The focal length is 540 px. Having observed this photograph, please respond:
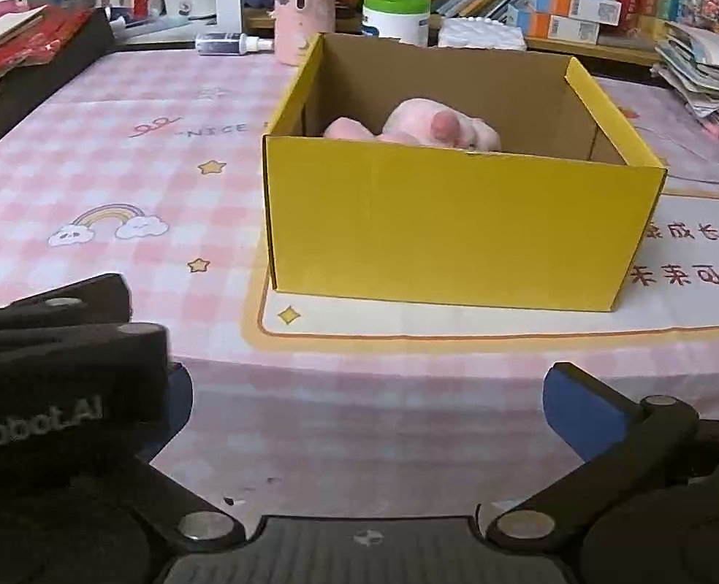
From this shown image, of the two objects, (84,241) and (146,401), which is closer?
(146,401)

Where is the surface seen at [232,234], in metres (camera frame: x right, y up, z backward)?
(-0.097, 0.043, -0.411)

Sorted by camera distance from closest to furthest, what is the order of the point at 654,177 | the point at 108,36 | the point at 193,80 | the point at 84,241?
the point at 654,177, the point at 84,241, the point at 193,80, the point at 108,36

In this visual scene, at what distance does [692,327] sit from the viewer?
1.145 ft

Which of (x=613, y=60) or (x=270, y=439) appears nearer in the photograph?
(x=270, y=439)

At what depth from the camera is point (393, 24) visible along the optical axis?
2.094 feet

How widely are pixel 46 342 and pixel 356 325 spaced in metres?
0.278

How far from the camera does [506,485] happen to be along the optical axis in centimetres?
39.3

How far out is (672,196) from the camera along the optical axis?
48.7 cm

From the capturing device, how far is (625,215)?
30.3 cm

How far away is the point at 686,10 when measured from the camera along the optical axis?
70.4 centimetres

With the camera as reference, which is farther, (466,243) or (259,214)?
(259,214)

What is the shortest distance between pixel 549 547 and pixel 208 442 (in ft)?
1.102

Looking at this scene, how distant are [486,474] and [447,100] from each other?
32.1 centimetres

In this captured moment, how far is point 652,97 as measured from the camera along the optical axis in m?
0.699

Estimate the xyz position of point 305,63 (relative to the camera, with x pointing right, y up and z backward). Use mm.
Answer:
(-40, 168, -378)

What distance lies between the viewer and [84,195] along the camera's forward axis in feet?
1.460

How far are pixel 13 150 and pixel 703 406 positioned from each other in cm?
70.5

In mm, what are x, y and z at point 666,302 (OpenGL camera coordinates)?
(233, -13, -369)

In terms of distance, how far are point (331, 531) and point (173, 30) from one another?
0.958 m

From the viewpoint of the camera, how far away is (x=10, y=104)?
22.02 inches

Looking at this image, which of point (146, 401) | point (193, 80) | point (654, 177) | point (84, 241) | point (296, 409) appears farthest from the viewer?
point (193, 80)

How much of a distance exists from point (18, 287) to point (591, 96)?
1.542 ft
